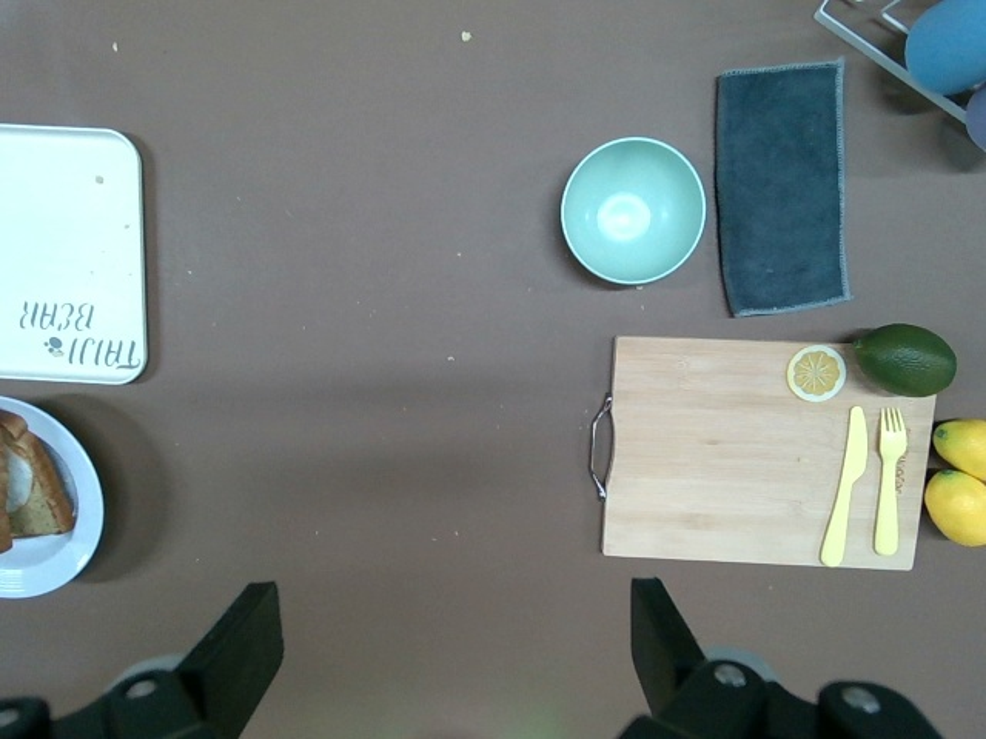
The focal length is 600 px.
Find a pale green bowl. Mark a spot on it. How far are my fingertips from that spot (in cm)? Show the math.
Where the fingertips would meet: at (456, 588), depth ≈ 16.4 cm
Pale green bowl: at (635, 196), depth ≈ 58.4 cm
Forward = object depth - fingertip depth = 58.4 - 16.4 = 42.0 cm
Right of the fingertips ≈ 14.8 cm
Down from the fingertips ≈ -23.2 cm
Distance = √(forward² + right² + down²) = √(42.0² + 14.8² + (-23.2)²) = 50.2 cm
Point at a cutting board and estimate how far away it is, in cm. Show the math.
Position in the image: (727, 462)
Opposite edges: (613, 445), (927, 459)
Size in pixels = √((927 - 613)² + (459 - 445)²) = 314 px
Physical size ≈ 32.5 cm
Distance = focal length · physical size / size in pixels = 600 · 32.5 / 314 = 62.1 cm
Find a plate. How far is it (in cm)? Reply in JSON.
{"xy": [39, 565], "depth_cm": 66.2}
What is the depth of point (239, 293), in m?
0.634
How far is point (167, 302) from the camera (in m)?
0.640
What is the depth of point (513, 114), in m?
0.594
